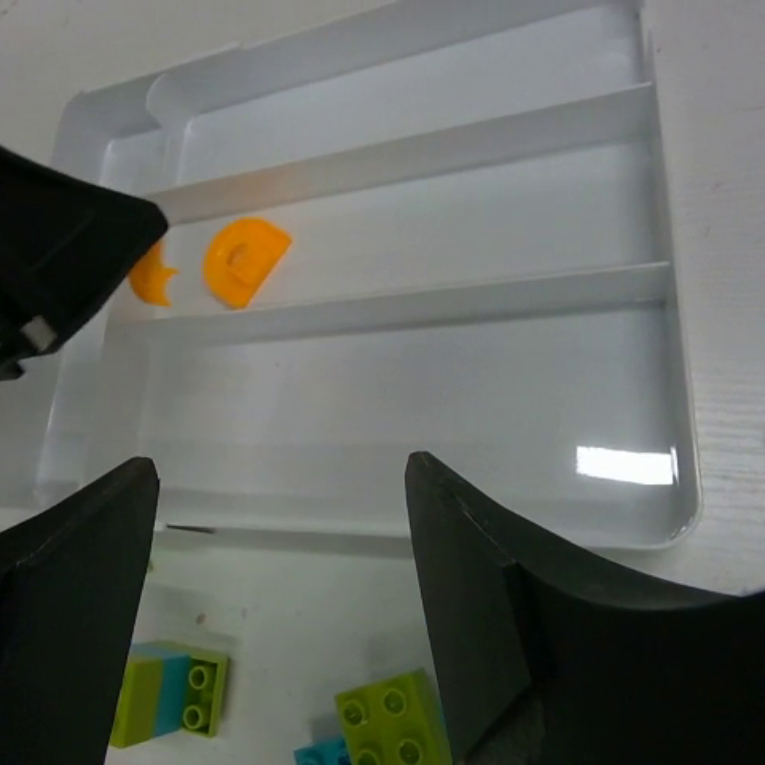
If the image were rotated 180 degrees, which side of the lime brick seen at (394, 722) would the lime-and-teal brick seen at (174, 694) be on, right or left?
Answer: Right.
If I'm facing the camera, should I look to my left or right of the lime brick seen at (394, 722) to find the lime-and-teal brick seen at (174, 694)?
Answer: Right.
